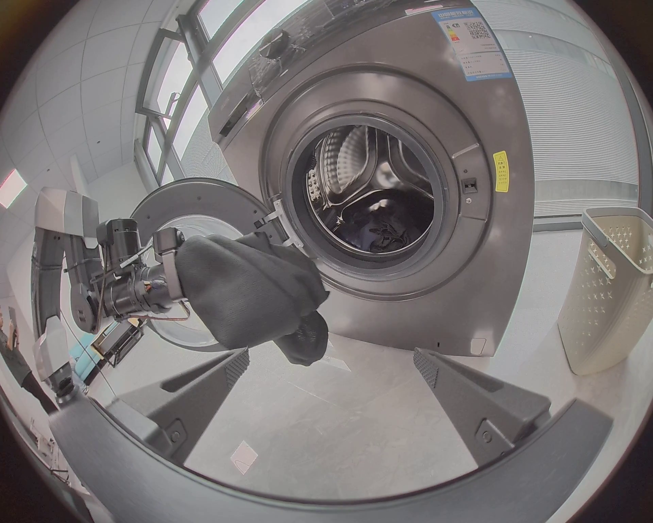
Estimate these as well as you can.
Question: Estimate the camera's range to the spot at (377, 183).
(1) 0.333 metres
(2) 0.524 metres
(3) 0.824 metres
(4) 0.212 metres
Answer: 2

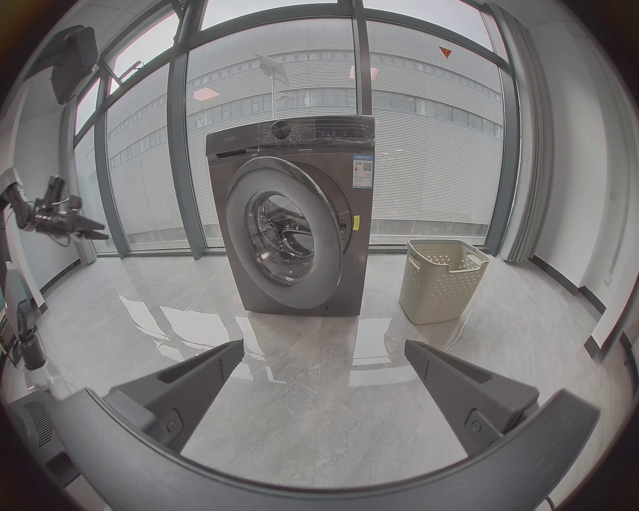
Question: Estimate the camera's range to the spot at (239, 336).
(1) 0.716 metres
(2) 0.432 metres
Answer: 1

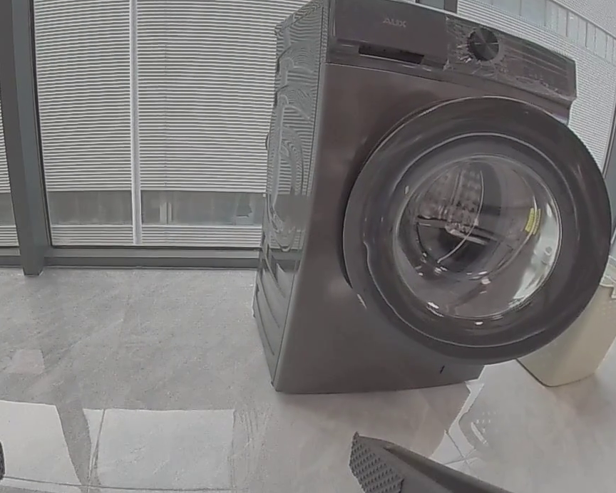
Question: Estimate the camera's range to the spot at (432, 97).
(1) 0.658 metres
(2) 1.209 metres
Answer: 1

